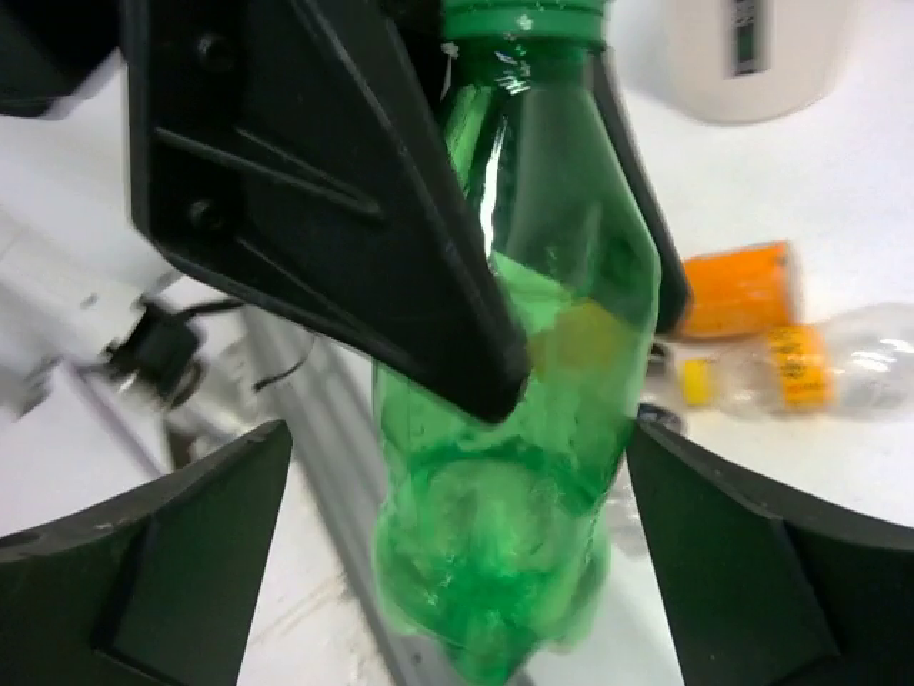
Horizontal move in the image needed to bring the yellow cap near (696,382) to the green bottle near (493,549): left.
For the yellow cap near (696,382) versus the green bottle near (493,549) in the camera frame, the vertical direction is up.
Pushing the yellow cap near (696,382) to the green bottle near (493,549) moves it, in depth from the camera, closer
